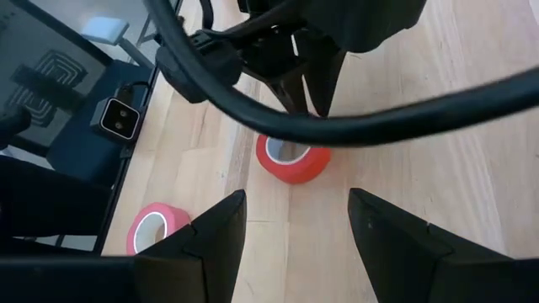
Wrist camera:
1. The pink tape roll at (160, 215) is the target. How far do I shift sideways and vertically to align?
117 mm to the left / 92 mm down.
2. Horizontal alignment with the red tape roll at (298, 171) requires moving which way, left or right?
Right.
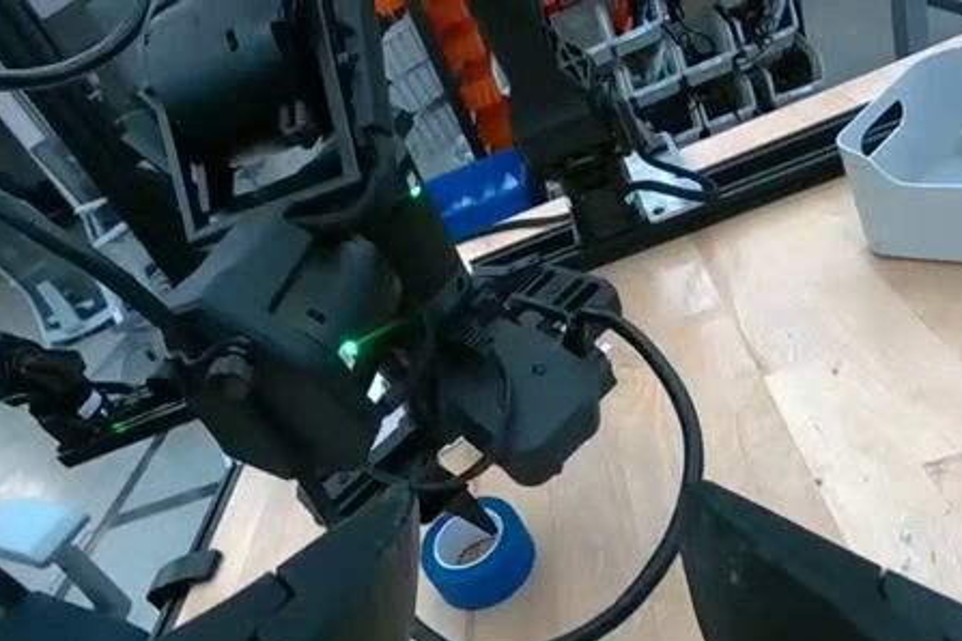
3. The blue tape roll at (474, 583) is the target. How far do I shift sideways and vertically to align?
14 mm to the left / 169 mm down.
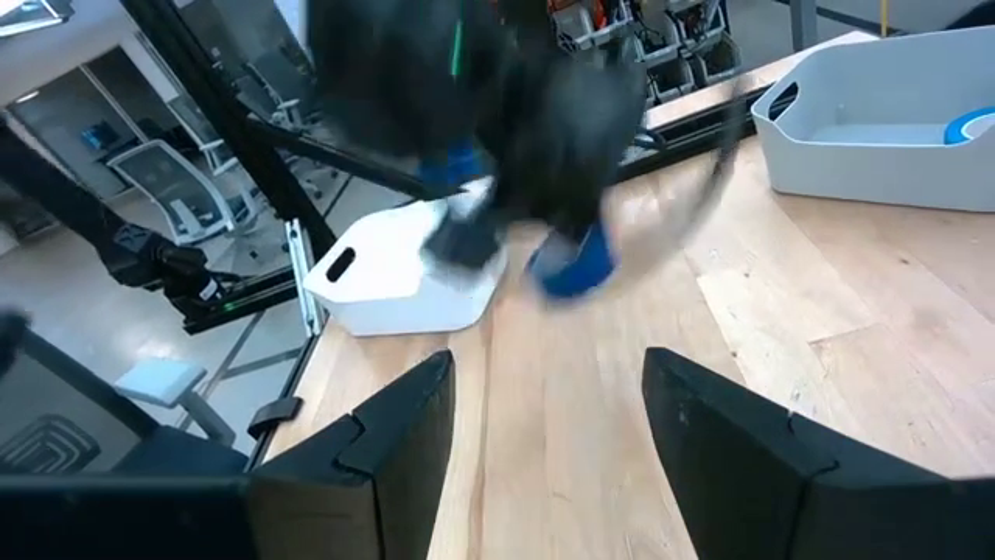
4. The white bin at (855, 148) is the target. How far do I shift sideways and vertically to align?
262 mm to the right / 18 mm up.
